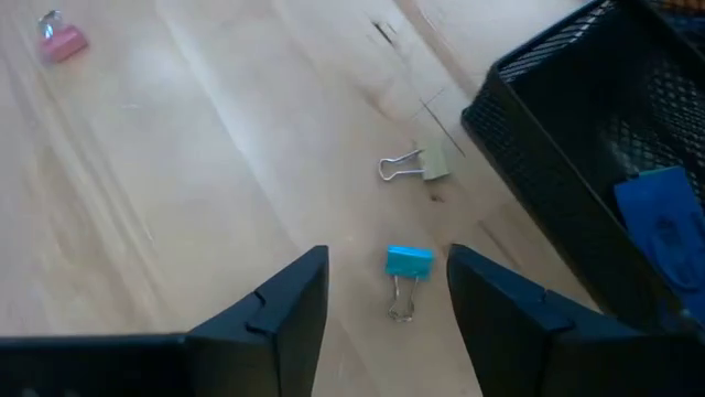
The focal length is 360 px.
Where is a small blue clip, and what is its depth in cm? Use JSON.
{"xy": [410, 260], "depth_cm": 12.6}
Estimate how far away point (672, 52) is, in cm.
11.0
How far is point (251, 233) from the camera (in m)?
0.133
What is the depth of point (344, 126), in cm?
14.0
